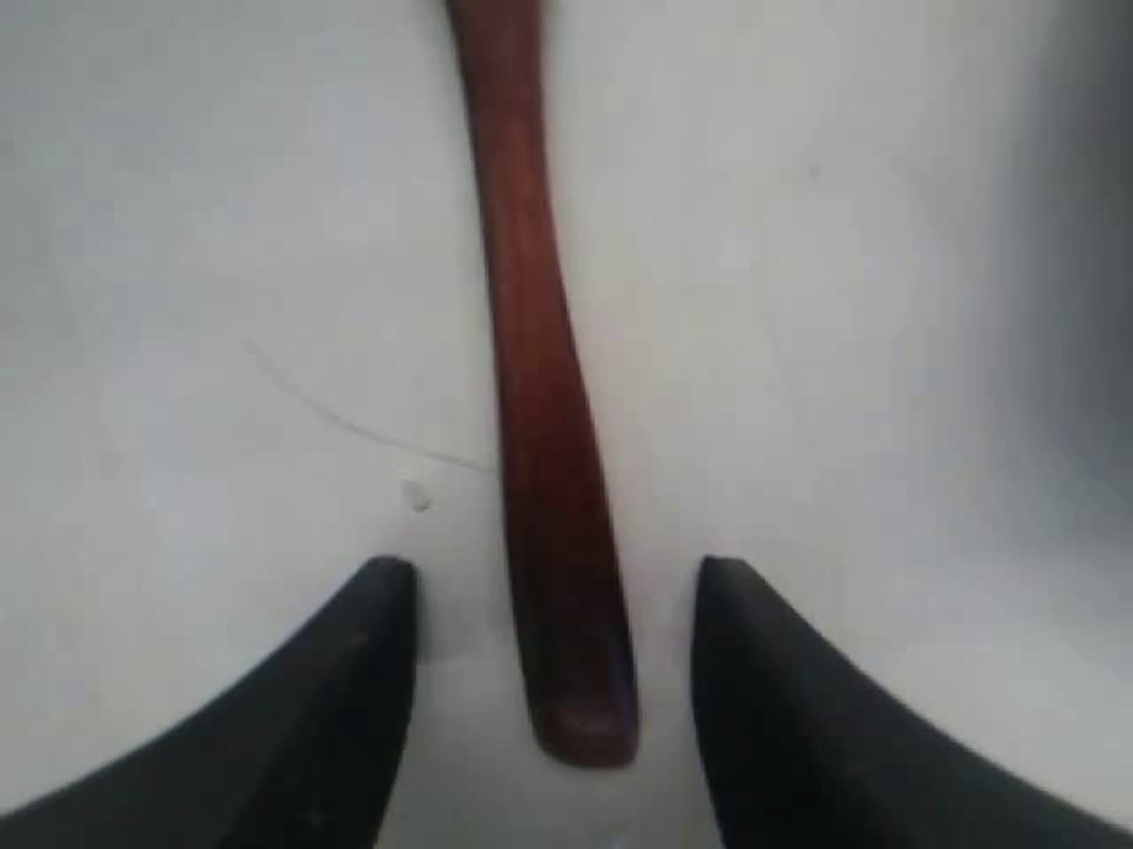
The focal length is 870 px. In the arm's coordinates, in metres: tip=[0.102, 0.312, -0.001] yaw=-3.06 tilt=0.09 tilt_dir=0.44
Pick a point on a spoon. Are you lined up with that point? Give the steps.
Spoon: pixel (540, 443)
Where the gripper would land: (560, 620)
Error right in the picture ≈ -0.003 m
Error up in the picture ≈ 0.028 m
Picture right, in the arm's axes = (cos(yaw), sin(yaw)) = (cos(-3.06), sin(-3.06)) = (-0.997, -0.082)
Picture up, in the arm's axes = (-sin(yaw), cos(yaw)) = (0.082, -0.997)
Move = error right * picture right + error up * picture up = -0.003 * (-0.997, -0.082) + 0.028 * (0.082, -0.997) = (0.005, -0.028) m
Goal = tip + move = (0.102, 0.312) + (0.005, -0.028) = (0.107, 0.284) m
Length of the move = sqrt(0.005^2 + (-0.028)^2) = 0.028 m
Lined up (within 0.02 m)? 0.028 >= 0.02, so no
